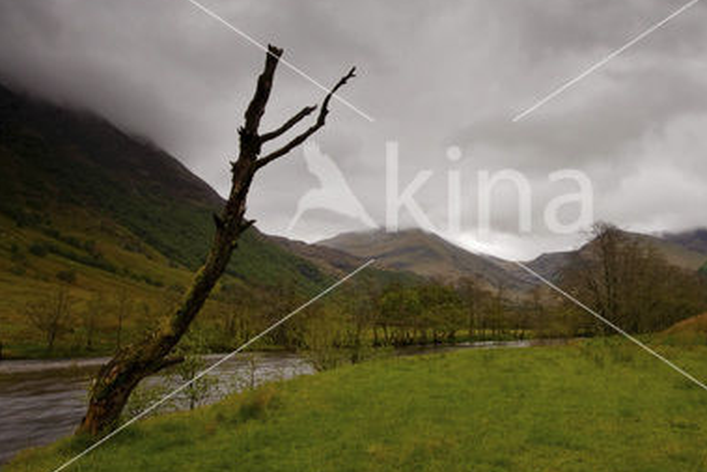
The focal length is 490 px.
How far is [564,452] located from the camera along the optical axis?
12658mm

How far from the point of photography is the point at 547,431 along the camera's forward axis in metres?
14.4

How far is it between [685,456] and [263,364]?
178 feet

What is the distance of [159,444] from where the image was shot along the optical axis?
1650 centimetres

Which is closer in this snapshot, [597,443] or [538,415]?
[597,443]

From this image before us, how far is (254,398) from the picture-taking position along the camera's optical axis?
20.9 m

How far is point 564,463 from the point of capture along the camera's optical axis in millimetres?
11803

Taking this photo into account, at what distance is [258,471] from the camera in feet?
44.2

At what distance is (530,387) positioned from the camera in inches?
859

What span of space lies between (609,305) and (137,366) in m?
56.1

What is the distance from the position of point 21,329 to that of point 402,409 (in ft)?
261

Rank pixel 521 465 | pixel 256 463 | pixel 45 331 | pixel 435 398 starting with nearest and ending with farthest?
1. pixel 521 465
2. pixel 256 463
3. pixel 435 398
4. pixel 45 331

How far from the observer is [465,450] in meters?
13.5

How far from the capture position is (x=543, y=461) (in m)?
12.1

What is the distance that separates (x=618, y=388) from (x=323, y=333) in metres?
28.8

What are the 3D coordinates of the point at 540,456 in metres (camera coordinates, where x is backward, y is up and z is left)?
(-12.52, -5.62, -4.88)

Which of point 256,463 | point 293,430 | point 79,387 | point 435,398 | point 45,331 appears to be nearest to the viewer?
point 256,463

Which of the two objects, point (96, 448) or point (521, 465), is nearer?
point (521, 465)

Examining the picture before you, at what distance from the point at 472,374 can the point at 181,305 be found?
57.1 feet

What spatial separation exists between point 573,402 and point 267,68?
15.9 m

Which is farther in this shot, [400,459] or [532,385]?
[532,385]

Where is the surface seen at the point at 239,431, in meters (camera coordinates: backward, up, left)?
(-17.58, -6.23, 3.37)

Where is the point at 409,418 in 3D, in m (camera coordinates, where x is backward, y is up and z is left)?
(-17.63, -6.26, -2.15)
